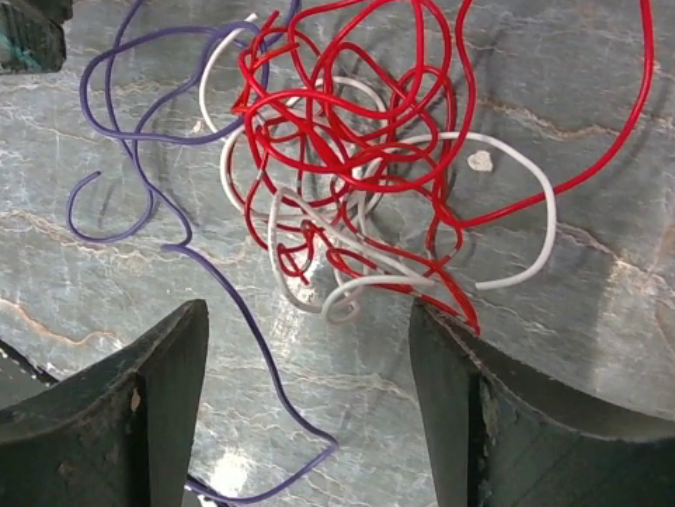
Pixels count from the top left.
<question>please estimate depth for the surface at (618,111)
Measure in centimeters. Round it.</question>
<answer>15 cm</answer>
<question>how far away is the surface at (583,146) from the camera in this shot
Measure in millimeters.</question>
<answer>152 mm</answer>
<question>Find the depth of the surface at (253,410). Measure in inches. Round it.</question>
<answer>8 in</answer>
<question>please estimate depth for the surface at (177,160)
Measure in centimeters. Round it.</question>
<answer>20 cm</answer>
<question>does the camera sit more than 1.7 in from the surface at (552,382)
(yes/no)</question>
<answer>yes</answer>
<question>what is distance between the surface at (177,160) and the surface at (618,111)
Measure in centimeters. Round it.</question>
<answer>14 cm</answer>
